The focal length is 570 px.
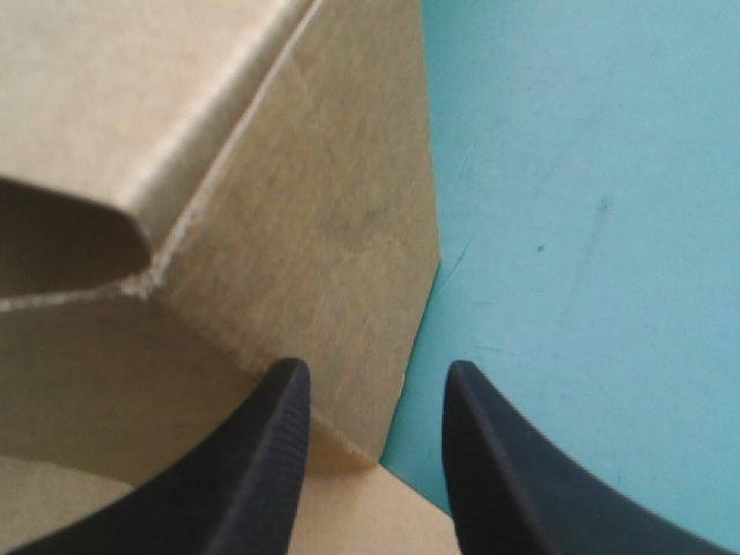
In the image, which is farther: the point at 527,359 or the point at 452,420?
the point at 527,359

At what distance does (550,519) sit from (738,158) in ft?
0.881

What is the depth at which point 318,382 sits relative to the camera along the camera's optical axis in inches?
5.70

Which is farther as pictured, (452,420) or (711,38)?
(711,38)

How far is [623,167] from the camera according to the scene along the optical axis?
0.282 m

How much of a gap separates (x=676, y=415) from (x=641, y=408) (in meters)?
0.014

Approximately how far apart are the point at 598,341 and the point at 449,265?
0.243 feet

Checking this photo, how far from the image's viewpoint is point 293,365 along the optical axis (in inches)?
4.45

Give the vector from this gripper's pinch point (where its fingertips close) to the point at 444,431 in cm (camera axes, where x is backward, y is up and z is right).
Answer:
(0.7, -0.4, 1.4)

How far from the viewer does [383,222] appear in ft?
0.536

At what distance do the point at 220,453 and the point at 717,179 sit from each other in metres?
0.272

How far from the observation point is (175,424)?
15.0 cm

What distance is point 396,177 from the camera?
0.165m

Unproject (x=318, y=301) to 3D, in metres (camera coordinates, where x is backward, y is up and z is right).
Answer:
(-0.132, -0.012, -0.012)

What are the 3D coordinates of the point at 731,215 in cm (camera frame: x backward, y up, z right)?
(-26.4, 1.6, 16.6)

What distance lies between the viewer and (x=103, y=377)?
4.64 inches

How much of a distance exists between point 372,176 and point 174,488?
0.302 ft

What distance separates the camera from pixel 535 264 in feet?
0.886

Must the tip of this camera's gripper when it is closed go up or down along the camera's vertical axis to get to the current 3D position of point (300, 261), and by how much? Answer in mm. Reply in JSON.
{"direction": "up", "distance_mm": 30}

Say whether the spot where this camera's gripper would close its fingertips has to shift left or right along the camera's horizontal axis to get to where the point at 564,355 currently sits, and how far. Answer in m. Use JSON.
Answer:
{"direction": "right", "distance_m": 0.085}

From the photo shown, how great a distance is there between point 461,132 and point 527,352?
4.72 inches

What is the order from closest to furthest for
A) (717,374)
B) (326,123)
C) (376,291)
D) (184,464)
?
(184,464)
(326,123)
(376,291)
(717,374)

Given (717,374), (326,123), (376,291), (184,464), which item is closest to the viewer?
(184,464)

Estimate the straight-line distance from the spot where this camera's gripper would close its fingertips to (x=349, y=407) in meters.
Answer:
0.061

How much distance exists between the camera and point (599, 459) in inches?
9.29

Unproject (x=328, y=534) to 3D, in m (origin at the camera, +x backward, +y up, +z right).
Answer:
(-0.237, -0.117, -0.016)

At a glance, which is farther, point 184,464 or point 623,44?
point 623,44
